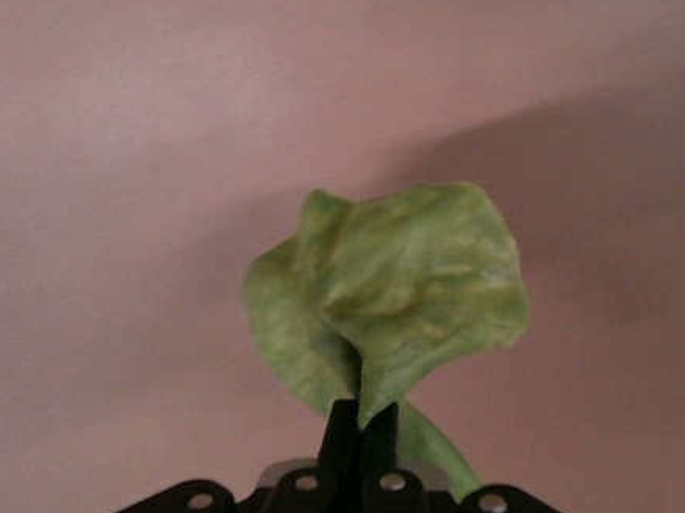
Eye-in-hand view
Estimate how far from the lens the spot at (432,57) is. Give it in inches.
11 in
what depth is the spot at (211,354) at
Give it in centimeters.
32 cm
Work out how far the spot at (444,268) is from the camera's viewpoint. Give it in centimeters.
16 cm
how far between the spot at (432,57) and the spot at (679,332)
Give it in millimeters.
189 mm
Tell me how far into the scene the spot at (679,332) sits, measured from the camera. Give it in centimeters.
30 cm
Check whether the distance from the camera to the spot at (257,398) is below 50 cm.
yes
